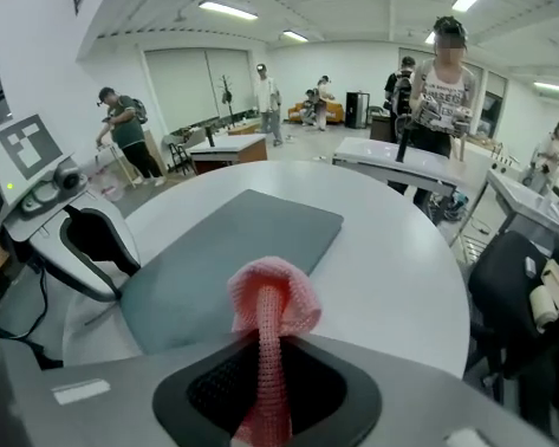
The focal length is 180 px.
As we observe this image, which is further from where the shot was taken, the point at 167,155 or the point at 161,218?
the point at 167,155

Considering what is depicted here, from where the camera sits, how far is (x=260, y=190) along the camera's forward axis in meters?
0.29

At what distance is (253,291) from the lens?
10.9cm

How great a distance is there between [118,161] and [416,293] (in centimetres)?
339.9

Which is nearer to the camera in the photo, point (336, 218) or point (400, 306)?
point (400, 306)

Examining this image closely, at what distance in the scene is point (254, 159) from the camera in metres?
1.55

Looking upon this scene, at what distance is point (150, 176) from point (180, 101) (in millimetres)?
2101

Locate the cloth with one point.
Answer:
[273,295]

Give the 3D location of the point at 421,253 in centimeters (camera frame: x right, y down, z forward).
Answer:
(15.3, 3.0, 16.3)

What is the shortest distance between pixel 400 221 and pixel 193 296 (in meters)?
0.25

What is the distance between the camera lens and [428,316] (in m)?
0.11

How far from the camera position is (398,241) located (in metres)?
0.18

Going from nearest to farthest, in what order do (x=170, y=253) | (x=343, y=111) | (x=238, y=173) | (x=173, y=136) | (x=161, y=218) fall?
(x=170, y=253), (x=161, y=218), (x=238, y=173), (x=173, y=136), (x=343, y=111)

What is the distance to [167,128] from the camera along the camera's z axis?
3201mm

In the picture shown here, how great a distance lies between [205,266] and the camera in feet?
0.53

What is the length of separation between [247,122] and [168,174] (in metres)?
2.81

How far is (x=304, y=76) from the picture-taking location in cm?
477.0

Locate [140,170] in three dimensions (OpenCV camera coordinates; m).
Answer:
(-2.214, -0.887, 2.363)

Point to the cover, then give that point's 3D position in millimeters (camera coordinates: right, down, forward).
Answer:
[235,240], at (-47, 18, 187)
